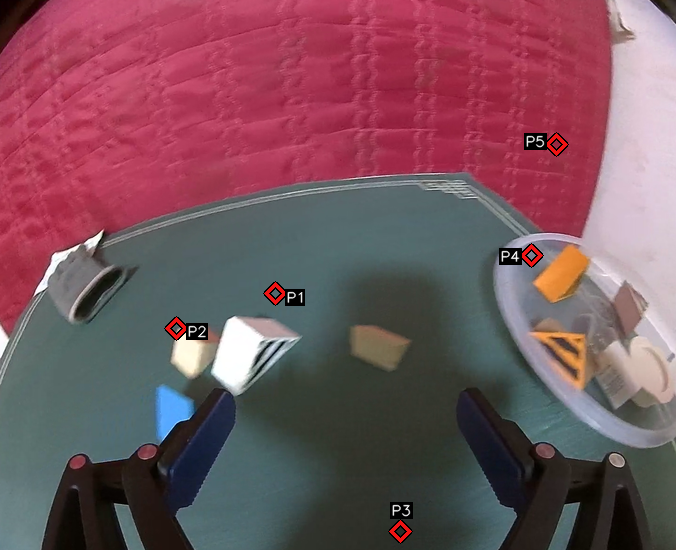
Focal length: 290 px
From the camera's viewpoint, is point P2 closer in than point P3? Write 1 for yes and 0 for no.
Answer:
0
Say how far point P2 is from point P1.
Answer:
3.6 in
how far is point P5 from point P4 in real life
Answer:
18.2 in
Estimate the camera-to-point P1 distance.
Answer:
9.3 in
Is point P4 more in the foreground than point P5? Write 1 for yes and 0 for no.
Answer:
1
